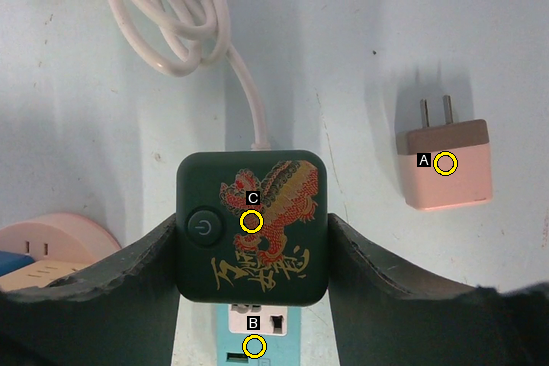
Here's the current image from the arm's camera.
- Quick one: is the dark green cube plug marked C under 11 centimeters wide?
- Yes
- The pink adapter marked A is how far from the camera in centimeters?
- 16.3 centimeters
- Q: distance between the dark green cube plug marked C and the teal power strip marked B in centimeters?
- 9.8 centimeters
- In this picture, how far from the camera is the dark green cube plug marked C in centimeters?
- 11.6 centimeters
